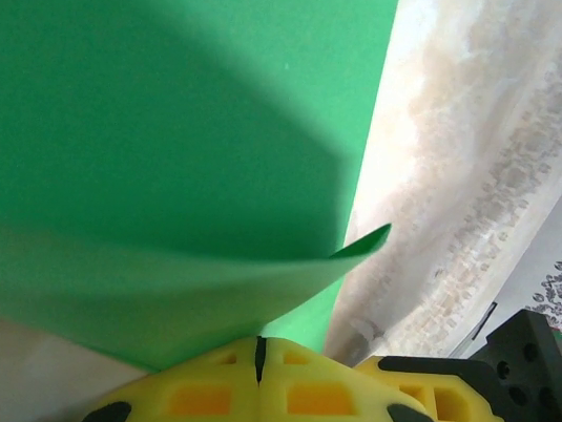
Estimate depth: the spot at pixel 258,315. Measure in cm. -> 8.6 centimeters
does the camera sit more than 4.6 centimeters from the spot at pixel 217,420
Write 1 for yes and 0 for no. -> 1
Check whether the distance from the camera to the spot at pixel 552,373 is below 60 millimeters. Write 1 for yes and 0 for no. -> 0
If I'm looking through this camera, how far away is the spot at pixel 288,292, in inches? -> 3.4 inches
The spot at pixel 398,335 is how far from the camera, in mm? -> 208 millimeters
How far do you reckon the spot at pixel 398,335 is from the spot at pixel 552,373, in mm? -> 74 millimeters
